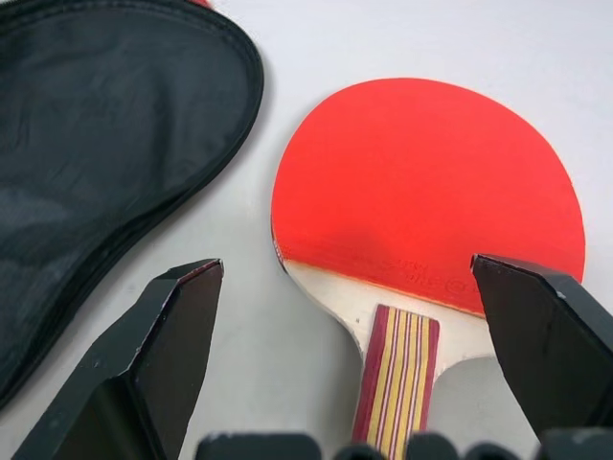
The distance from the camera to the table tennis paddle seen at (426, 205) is 17.5 cm.
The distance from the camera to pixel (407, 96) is 21.1 cm.
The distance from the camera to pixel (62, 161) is 18.2 cm.
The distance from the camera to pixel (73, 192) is 17.4 cm.
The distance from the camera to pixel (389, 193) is 17.8 cm.
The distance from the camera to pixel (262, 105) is 22.4 cm.
